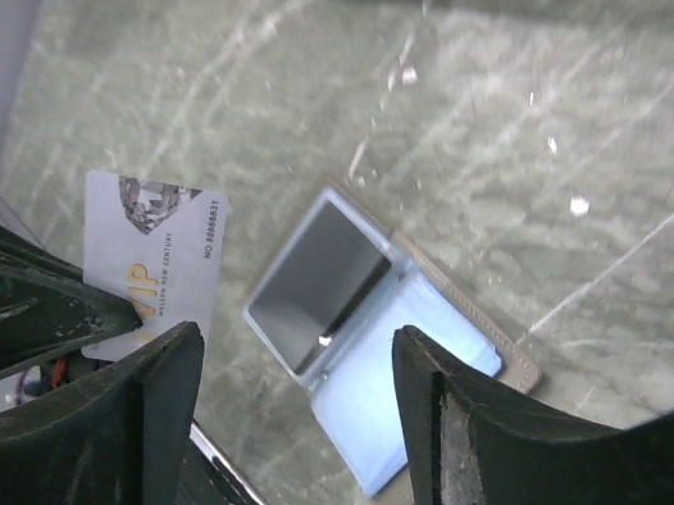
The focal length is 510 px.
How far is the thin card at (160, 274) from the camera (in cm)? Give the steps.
Physical size: about 5.4 cm
Edges: (84, 262), (215, 283)
Size in pixels = sqrt((215 - 84)^2 + (283 - 262)^2) = 133 px
Depth = focal length * physical size / size in pixels = 510 * 5.4 / 133 = 20.7 cm
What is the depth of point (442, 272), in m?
0.245
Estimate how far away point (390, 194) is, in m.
0.267
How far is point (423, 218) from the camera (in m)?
0.254
